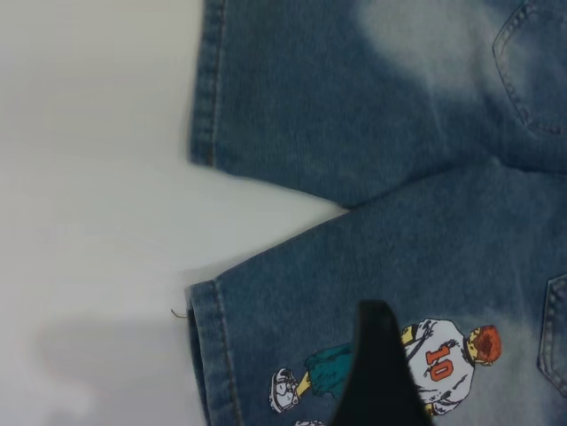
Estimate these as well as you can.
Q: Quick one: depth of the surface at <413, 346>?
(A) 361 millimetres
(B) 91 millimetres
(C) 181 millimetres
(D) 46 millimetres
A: A
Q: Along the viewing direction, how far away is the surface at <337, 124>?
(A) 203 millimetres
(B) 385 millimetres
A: B
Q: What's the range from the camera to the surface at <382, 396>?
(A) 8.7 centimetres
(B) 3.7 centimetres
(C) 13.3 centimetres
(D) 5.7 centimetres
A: A
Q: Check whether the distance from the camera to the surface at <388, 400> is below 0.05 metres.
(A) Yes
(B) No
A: B
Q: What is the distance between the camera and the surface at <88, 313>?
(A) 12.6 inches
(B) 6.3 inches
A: A
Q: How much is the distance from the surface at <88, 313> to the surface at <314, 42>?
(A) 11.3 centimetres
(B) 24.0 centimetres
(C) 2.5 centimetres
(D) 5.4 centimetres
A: B
